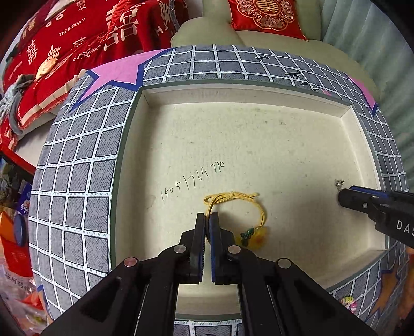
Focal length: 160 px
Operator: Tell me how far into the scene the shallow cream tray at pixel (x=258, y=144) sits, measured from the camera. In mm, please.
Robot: 157 millimeters.
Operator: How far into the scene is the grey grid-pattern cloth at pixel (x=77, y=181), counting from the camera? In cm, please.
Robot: 14.8 centimeters.
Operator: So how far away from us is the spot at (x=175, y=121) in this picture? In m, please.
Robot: 0.166 meters.
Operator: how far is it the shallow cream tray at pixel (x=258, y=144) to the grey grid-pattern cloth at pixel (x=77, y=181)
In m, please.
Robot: 0.217 meters.
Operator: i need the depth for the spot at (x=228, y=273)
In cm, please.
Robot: 6.2 centimeters.
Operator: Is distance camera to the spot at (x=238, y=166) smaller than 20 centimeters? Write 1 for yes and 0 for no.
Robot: 1
